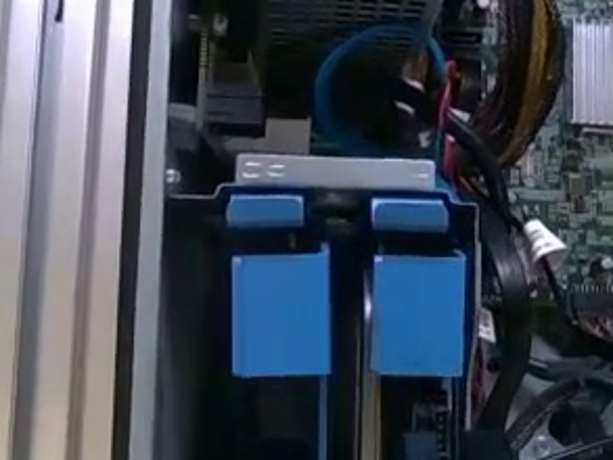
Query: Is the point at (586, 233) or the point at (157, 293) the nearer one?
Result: the point at (157, 293)
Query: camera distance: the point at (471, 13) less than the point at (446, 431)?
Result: no
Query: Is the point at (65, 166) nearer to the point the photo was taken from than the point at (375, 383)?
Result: no
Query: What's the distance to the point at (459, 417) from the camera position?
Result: 18.5 cm
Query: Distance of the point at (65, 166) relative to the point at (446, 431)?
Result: 21.8 cm
